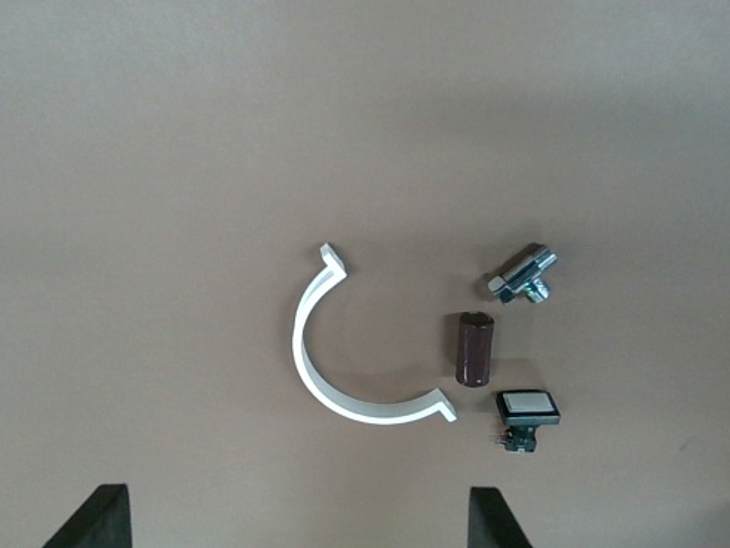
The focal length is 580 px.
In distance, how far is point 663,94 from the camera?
1.511 ft

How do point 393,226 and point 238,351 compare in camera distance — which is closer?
point 393,226

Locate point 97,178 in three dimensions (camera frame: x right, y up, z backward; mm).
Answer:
(-217, 77, -457)

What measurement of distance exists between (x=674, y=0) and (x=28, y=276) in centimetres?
55.6

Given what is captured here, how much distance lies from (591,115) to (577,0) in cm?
8.3

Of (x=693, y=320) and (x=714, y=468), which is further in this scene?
(x=714, y=468)

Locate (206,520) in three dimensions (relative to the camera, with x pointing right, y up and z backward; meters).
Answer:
(-0.167, -0.260, -0.584)

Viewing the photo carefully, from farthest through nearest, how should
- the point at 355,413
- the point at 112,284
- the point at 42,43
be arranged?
1. the point at 355,413
2. the point at 112,284
3. the point at 42,43

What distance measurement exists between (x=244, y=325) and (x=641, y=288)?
353mm

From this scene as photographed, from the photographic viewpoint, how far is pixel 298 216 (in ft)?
1.566

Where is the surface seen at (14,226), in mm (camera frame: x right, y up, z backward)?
(-294, 40, -466)

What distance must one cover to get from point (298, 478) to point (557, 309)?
30.0cm

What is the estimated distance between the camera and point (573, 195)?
0.484 m

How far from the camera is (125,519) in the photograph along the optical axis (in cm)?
14.4

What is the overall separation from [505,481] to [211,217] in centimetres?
39.0

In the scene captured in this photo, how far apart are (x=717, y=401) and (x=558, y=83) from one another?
348mm

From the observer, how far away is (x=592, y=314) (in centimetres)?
52.3

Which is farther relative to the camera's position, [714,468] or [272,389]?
[714,468]

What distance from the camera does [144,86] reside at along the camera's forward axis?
436 mm

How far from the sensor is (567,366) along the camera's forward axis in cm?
54.0

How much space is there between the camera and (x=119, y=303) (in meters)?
0.496

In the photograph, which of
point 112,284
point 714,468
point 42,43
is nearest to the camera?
point 42,43

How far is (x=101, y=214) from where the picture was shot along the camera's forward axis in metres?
0.468
